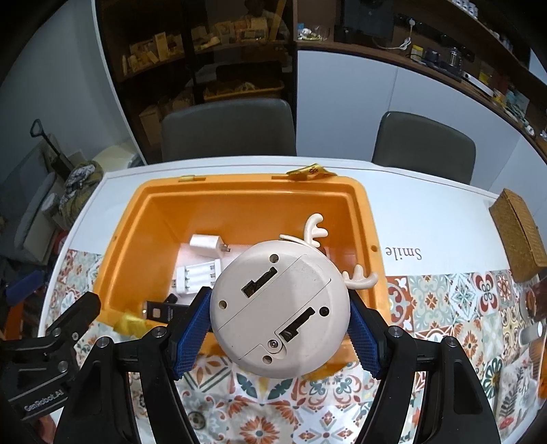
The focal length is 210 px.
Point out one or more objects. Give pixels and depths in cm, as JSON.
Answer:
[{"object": "bin", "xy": [144, 219], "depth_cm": 23.8}]

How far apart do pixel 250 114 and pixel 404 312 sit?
0.547 meters

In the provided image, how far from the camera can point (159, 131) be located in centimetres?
92.3

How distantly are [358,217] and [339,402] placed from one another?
0.246 meters

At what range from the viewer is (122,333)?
0.459 feet

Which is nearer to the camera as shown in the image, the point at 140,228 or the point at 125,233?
the point at 125,233

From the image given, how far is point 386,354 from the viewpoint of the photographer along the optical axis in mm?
64

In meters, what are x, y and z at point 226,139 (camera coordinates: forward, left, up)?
(0.510, 0.133, 0.254)

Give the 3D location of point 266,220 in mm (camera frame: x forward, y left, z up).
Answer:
(282, 14, 20)

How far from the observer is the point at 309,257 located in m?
0.095

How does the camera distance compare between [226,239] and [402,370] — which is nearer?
[402,370]

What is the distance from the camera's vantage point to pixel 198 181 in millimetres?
238

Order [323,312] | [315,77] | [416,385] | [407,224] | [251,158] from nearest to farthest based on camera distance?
1. [323,312]
2. [416,385]
3. [407,224]
4. [251,158]
5. [315,77]

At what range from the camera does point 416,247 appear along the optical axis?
339 millimetres

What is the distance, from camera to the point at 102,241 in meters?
0.369

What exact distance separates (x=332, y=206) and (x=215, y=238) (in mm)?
172

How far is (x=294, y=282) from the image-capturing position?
92 mm

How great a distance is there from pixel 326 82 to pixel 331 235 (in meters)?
0.655
